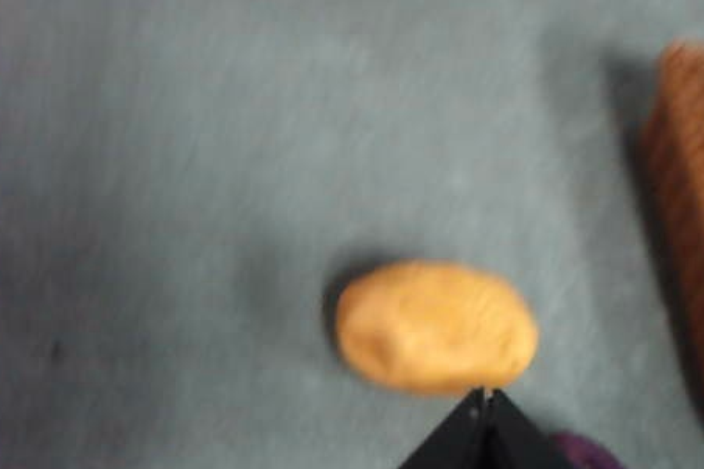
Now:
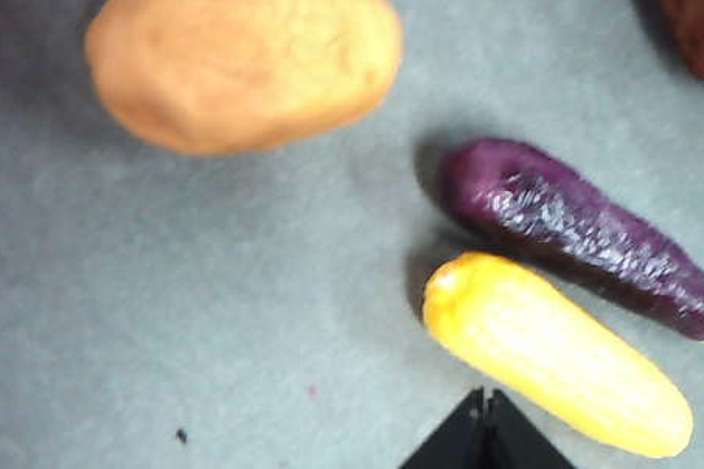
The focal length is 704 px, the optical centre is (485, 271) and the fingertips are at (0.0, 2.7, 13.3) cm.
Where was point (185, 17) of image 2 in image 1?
[424, 295]
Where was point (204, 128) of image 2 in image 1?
[406, 364]
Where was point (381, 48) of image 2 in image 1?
[526, 348]
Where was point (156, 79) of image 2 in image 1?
[394, 326]
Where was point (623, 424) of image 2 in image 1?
out of view
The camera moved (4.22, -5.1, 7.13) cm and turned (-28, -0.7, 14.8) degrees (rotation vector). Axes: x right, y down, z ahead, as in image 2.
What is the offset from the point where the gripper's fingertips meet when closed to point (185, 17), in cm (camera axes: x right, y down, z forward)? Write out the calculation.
Match in image 1: (424, 295)
Lens distortion: small
Corrected for the turn = (424, 295) rotated by (28, 0.7, -14.8) degrees = (388, -52)
Shift in x = 388 - 185 = 203 px
Pixels from centre = 388 - 485 = -97 px
Depth = (focal length * move right - pixels from centre * move ahead) / shift = (704 * 4.22 - (-97) * 7.13) / 203 = (2970.88 - (-691.61)) / 203 = 3662.49 / 203 = 18.0 cm
Right of the camera = (x - centre x) * depth / focal length = (185 - 485) * 18.0 / 704 = -7.7 cm
Down from the camera = (y - centre y) * depth / focal length = (17 - 271) * 18.0 / 704 = -6.5 cm
From the fingertips = (right, down, depth) - fingertips = (-7.7, -6.5, 18.0) - (0.0, 2.7, 13.3) = (-7.7, -9.2, 4.7) cm
Would closing now pinch that exact spot? no
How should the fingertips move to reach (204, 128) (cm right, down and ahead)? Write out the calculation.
Match in image 1: (406, 364)
Lens distortion: small
Corrected for the turn = (406, 364) rotated by (28, 0.7, -14.8) degrees = (392, 30)
Shift in x = 392 - 204 = 188 px
Pixels from centre = 392 - 485 = -93 px
Depth = (focal length * move right - pixels from centre * move ahead) / shift = (704 * 4.22 - (-93) * 7.13) / 188 = (2970.88 - (-663.09)) / 188 = 3633.97 / 188 = 19.3 cm
Right of the camera = (x - centre x) * depth / focal length = (204 - 485) * 19.3 / 704 = -7.7 cm
Down from the camera = (y - centre y) * depth / focal length = (128 - 271) * 19.3 / 704 = -3.9 cm
From the fingertips = (right, down, depth) - fingertips = (-7.7, -3.9, 19.3) - (0.0, 2.7, 13.3) = (-7.7, -6.6, 6.0) cm
Would closing now pinch that exact spot? no
